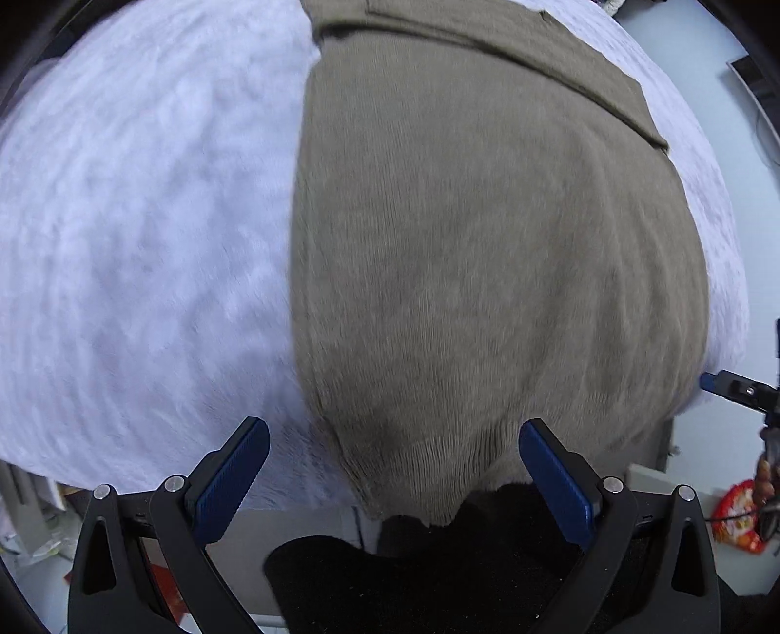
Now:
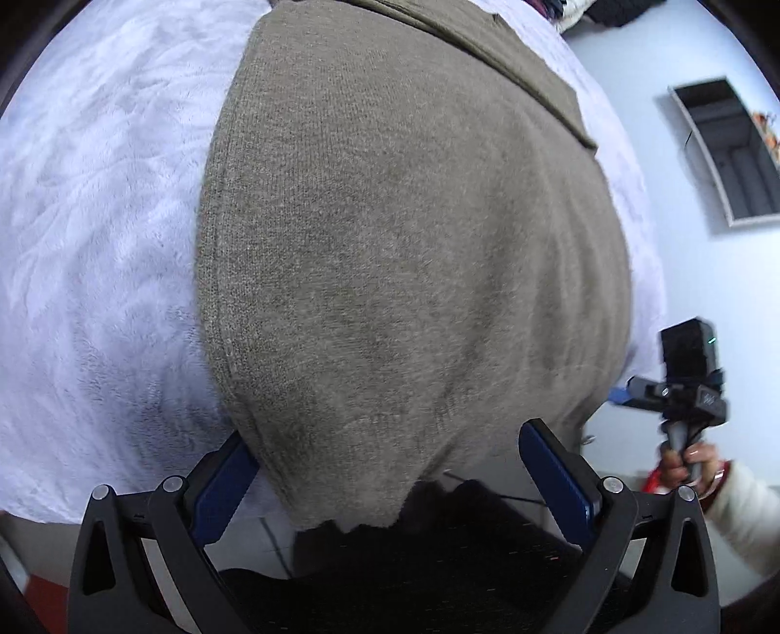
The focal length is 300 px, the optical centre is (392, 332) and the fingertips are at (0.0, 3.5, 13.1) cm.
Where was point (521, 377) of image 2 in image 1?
[577, 404]
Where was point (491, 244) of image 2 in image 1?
[550, 282]
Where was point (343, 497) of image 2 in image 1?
[409, 499]
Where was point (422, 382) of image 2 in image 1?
[480, 410]
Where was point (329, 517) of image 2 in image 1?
[397, 513]
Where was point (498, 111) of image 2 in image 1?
[556, 134]
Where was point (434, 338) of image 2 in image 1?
[492, 373]
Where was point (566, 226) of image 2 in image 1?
[633, 247]
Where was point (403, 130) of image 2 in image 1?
[461, 180]
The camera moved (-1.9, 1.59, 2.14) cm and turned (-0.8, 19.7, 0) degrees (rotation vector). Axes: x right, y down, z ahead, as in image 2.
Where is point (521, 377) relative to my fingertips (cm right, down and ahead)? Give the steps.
Same point in image 1: (577, 404)
Lens distortion: too large to triangulate
Depth ~ 16.1 cm
Right of the camera ~ 7.4 cm
Down from the camera ~ 2.6 cm
Offset = (right, down, depth) - fingertips = (7.4, 2.6, 16.1) - (0.0, 3.5, 13.1) = (7.4, -0.9, 3.0) cm
Between the fingers? no
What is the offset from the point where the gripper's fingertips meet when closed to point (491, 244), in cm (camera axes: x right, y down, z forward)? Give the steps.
Same point in image 1: (550, 282)
Lens distortion: too large to triangulate
Depth ~ 14.5 cm
Right of the camera ~ 5.1 cm
Down from the camera ~ -4.5 cm
Offset = (right, down, depth) - fingertips = (5.1, -4.5, 14.5) - (0.0, 3.5, 13.1) = (5.1, -8.0, 1.4) cm
Between the fingers? no
